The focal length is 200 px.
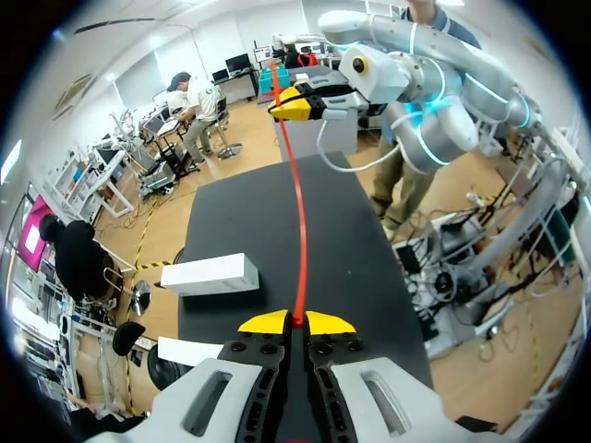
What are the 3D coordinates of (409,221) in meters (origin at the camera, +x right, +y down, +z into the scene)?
(0.891, -0.051, 1.416)

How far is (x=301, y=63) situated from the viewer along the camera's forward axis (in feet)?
8.998

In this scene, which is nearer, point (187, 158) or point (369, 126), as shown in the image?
point (369, 126)

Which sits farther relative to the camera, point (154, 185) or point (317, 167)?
point (154, 185)

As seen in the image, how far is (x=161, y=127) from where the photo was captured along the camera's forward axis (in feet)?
5.715

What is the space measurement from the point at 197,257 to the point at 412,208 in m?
1.195

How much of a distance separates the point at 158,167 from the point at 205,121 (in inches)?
38.35

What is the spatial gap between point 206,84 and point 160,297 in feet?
7.388

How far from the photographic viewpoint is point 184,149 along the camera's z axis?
2697 mm

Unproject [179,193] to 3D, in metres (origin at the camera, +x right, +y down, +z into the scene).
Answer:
(-1.550, -0.451, 2.155)

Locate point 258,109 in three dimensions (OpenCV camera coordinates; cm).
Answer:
(-83.0, -236.6, 331.3)

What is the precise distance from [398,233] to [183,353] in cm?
148.4

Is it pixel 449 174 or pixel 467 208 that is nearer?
pixel 467 208

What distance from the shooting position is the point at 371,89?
18.8 centimetres

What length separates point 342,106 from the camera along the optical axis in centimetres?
21.2

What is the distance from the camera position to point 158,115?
336.8 cm

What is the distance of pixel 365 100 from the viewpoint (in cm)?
21.3

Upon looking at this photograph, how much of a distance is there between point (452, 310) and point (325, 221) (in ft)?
3.260

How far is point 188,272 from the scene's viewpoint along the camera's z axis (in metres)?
0.452

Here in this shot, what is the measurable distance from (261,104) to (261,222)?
4.231 ft

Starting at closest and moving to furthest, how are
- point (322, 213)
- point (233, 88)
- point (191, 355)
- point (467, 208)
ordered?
point (191, 355) → point (322, 213) → point (467, 208) → point (233, 88)

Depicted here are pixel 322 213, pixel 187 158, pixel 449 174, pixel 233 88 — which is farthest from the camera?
pixel 233 88

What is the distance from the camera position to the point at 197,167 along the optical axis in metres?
2.305
